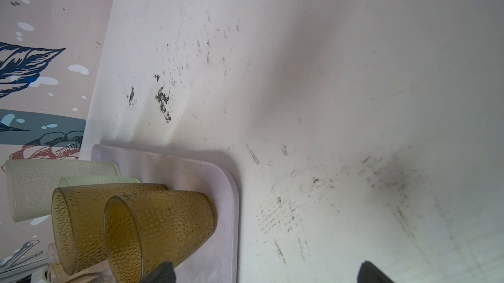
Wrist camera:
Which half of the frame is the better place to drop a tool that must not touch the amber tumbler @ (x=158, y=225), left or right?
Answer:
right
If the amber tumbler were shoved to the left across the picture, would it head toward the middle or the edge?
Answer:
the edge
